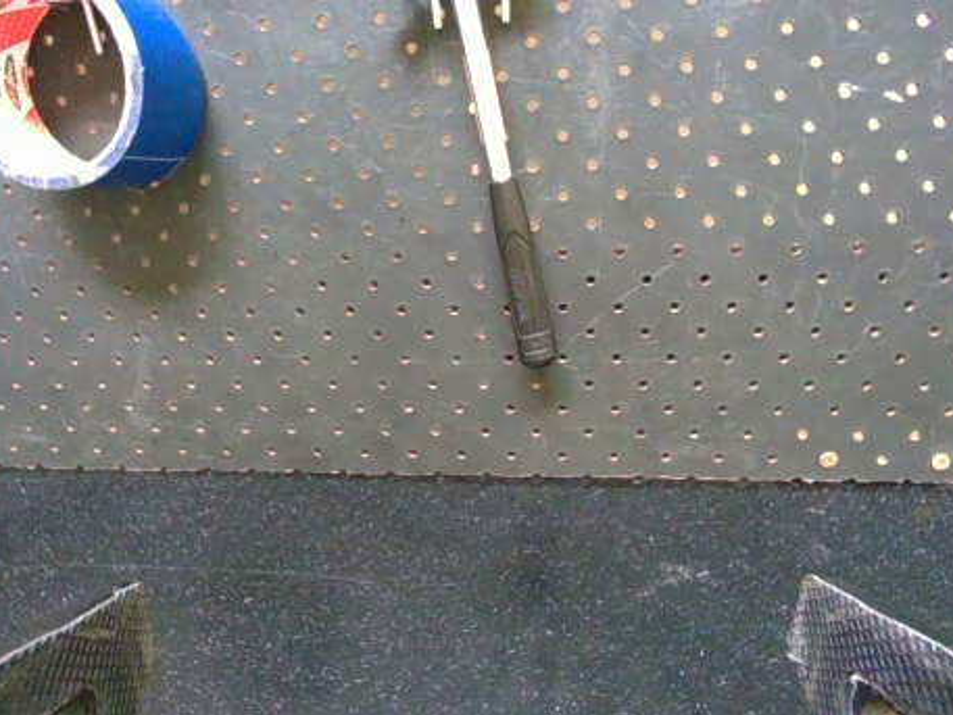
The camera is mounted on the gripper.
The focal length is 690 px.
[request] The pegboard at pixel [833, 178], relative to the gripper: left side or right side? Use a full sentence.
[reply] Relative to my fingers, the pegboard at pixel [833, 178] is on my right.
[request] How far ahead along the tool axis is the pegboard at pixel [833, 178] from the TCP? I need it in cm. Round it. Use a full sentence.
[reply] Depth-wise, along the approach, the pegboard at pixel [833, 178] lies in front of the fingers by 22 cm.
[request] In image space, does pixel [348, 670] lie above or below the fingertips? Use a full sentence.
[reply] In the frame, pixel [348, 670] is below the fingertips.
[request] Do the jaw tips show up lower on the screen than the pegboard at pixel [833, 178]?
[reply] Yes.
